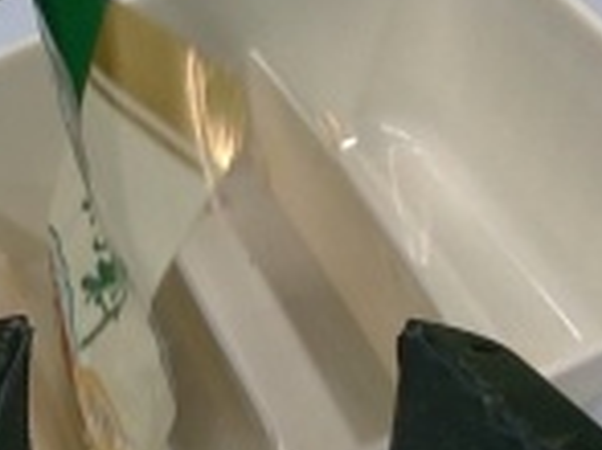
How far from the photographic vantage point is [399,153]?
1.092 feet

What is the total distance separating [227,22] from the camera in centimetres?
28.3

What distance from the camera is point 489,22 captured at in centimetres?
27.8

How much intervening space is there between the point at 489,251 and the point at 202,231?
0.316 feet

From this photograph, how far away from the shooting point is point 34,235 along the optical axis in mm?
301

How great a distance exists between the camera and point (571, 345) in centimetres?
28.1

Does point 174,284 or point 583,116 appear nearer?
point 583,116

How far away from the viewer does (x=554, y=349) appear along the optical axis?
0.280 metres

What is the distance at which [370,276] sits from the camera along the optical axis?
26.5 cm

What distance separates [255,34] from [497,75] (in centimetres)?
7.3

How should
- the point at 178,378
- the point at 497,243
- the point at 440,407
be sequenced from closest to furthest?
the point at 440,407 < the point at 178,378 < the point at 497,243

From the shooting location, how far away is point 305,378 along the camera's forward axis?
282 mm

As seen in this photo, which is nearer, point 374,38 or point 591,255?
point 591,255

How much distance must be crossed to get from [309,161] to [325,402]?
7.4cm

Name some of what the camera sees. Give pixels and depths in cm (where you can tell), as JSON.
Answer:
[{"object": "green pouch", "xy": [112, 267]}, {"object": "cream tray", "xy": [571, 75], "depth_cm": 25.2}]

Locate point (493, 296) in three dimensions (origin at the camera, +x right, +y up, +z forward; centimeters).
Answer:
(5.8, -2.3, 29.5)

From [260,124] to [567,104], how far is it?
96mm

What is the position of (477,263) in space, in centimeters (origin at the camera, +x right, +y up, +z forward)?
(5.5, -1.3, 30.3)
